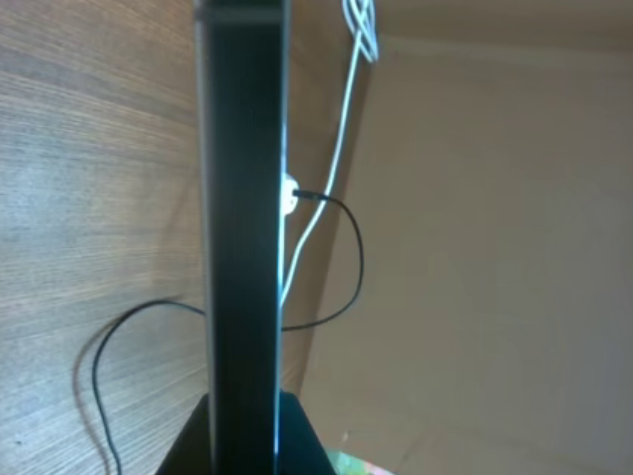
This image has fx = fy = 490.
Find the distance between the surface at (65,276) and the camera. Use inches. 13.2
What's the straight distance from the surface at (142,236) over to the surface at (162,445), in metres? 0.258
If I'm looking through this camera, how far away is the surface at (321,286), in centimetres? 92.7
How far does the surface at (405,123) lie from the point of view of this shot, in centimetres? 89.0
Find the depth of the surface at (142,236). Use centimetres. 40.8
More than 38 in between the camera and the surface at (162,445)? No.
